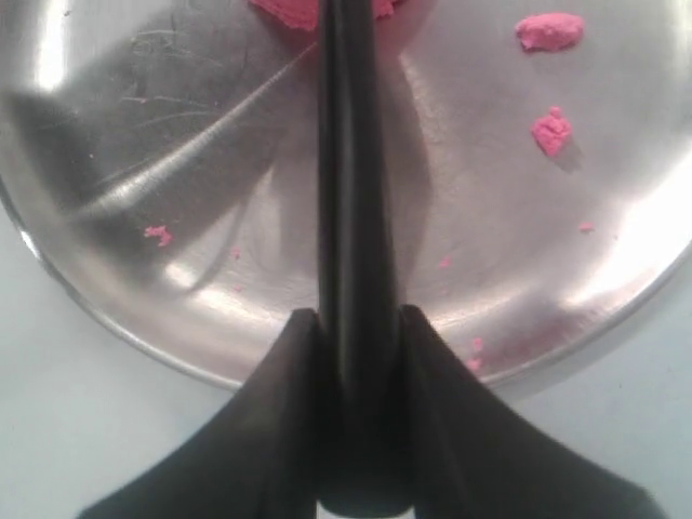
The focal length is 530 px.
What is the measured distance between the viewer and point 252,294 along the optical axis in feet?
0.589

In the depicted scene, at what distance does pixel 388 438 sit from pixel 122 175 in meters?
0.139

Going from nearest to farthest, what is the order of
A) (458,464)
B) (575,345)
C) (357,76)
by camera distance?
(458,464), (357,76), (575,345)

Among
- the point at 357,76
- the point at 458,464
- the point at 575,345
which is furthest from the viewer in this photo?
the point at 575,345

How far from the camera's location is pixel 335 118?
0.120 meters

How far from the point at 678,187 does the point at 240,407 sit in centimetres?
15.5

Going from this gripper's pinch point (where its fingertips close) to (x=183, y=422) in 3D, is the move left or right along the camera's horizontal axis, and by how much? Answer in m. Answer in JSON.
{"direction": "left", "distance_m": 0.055}

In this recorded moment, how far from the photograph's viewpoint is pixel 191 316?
176 millimetres

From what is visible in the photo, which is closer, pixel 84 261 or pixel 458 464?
pixel 458 464

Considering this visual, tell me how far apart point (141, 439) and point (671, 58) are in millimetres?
220

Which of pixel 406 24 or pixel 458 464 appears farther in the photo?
pixel 406 24

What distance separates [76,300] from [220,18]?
0.112 m

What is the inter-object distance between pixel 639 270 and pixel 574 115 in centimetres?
5.6

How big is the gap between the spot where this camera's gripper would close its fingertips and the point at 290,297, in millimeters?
62

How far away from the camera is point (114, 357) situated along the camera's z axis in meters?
0.185

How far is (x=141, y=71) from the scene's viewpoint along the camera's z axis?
199 millimetres

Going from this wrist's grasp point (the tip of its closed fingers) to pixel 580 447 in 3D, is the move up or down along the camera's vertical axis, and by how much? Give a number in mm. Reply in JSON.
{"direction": "down", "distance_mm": 34}

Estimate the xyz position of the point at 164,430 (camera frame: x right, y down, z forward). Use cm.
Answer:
(-5.9, 6.6, 17.8)

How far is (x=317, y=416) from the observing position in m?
0.106

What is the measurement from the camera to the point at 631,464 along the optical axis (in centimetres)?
16.6

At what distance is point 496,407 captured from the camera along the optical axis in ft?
0.267

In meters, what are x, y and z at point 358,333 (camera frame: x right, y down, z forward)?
(0.003, 0.020, 0.105)

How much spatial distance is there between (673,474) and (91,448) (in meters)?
0.186

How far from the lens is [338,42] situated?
4.91 inches

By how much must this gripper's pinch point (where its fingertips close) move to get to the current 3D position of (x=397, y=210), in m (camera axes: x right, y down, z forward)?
(0.017, -0.041, 0.061)

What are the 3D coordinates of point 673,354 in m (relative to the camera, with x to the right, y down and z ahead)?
(0.105, 0.039, 0.172)

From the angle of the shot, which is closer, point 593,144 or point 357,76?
point 357,76
